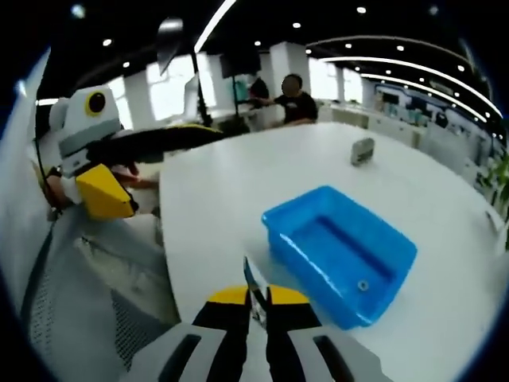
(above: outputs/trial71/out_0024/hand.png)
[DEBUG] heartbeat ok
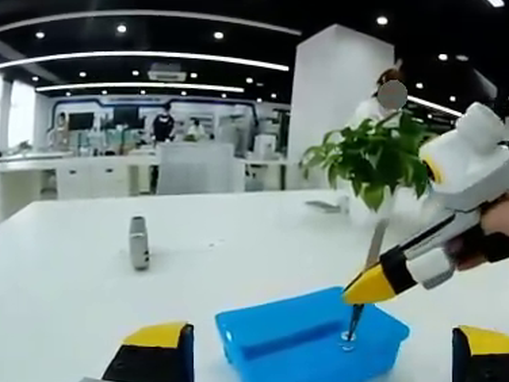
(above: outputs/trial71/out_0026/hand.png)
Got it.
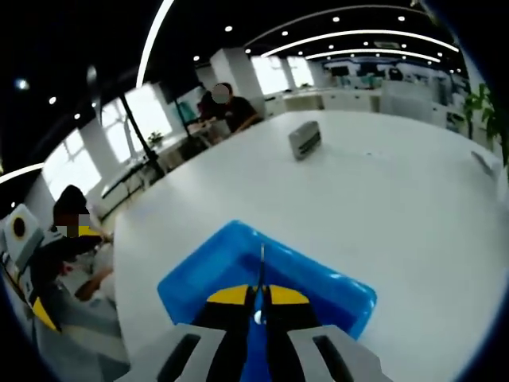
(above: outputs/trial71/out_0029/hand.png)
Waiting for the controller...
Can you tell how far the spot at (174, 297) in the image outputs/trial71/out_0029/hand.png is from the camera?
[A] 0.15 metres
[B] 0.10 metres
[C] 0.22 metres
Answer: A
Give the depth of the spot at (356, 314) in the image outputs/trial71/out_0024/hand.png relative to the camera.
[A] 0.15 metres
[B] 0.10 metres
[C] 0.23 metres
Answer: B
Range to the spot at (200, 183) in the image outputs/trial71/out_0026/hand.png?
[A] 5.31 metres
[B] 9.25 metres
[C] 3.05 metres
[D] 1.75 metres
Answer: D
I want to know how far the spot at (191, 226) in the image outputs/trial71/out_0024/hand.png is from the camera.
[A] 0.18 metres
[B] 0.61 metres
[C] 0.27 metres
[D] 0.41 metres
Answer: C
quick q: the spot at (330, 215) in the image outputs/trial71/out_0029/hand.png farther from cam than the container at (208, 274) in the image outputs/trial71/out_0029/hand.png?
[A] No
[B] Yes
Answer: B
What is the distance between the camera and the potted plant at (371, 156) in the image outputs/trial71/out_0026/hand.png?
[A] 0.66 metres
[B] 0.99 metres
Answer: A
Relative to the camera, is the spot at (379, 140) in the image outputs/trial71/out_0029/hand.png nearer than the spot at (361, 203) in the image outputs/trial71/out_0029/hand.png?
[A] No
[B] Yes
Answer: A
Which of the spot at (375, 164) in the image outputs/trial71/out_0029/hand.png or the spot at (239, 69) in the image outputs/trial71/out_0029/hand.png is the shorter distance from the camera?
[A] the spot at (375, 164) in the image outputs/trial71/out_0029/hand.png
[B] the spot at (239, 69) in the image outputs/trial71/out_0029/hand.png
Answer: A
